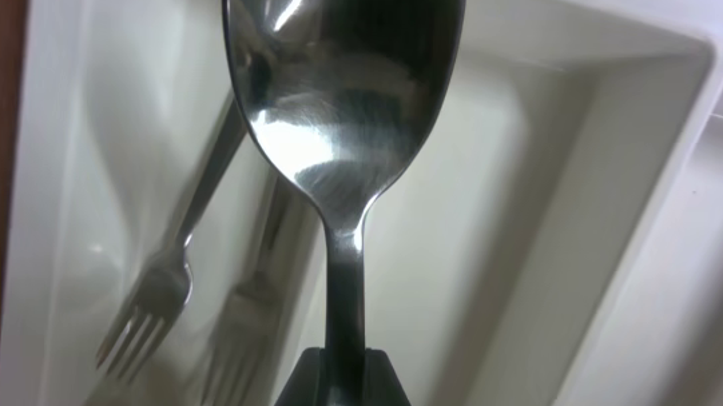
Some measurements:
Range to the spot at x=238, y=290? The spot at x=238, y=290 sits about 20.8 cm away.
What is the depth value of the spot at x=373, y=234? 20.1 cm or so.
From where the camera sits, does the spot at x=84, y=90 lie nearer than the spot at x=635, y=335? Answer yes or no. Yes
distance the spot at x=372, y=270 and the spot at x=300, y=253 It comes to 3.5 cm.
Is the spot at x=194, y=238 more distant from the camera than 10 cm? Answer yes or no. Yes
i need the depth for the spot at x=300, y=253 The camera is 20.0 cm from the spot at x=300, y=253.
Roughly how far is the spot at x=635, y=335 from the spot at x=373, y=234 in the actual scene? 13.1 cm or so.
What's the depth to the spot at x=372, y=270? It's roughly 20.5 cm from the lens.
